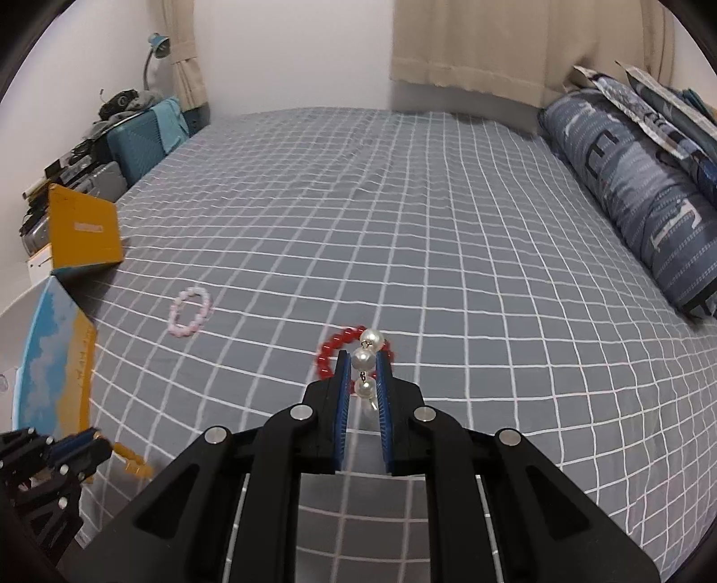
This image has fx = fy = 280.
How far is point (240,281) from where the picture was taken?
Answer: 34.1 centimeters.
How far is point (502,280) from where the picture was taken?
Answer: 34.9 centimeters.
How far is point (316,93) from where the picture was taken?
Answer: 86.1 centimeters.
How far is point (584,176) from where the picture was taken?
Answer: 58.2 centimeters.
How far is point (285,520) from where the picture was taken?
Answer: 4.1 centimeters.
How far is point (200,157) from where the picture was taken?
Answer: 73.3 centimeters.
